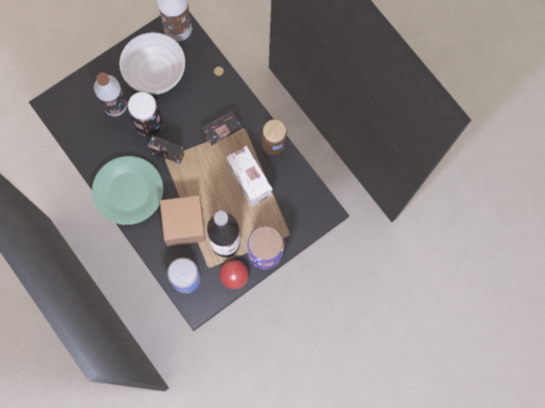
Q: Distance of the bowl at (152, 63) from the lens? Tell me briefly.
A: Relative to the camera, the bowl at (152, 63) sits at a depth of 2.25m.
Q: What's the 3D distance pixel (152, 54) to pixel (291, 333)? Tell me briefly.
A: distance from pixel (152, 54) to pixel (291, 333) is roughly 1.24m
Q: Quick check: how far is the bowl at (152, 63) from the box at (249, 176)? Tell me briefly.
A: The box at (249, 176) lies at a distance from the bowl at (152, 63) of about 0.43m.
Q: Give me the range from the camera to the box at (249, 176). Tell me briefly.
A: The distance from the camera to the box at (249, 176) is 2.10m.
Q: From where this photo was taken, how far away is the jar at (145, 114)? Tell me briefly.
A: The jar at (145, 114) appears at a camera distance of 2.06m.
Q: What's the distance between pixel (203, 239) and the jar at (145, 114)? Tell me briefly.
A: The jar at (145, 114) lies at a distance from pixel (203, 239) of about 0.35m.
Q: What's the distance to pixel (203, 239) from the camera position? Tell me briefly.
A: Looking through the camera, pixel (203, 239) is about 2.11m away.
